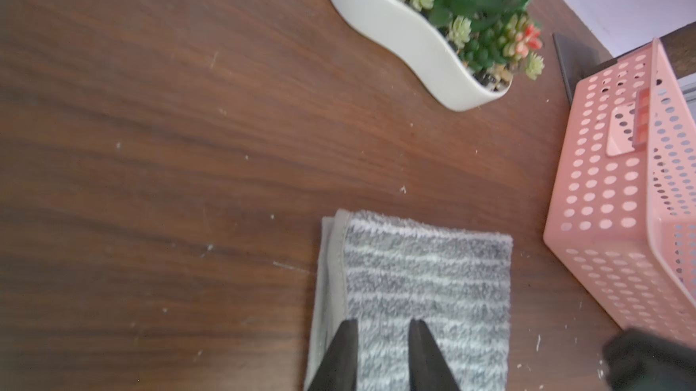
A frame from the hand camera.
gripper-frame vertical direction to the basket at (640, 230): Down.
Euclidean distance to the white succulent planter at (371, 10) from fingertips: 16.5 centimeters.
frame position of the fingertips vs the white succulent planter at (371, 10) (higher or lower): Lower.
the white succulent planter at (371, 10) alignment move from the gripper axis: 0.6 centimeters to the left, 9.8 centimeters up.
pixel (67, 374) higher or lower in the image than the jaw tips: Lower.
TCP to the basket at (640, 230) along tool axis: 9.4 centimeters.
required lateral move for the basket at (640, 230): Right.
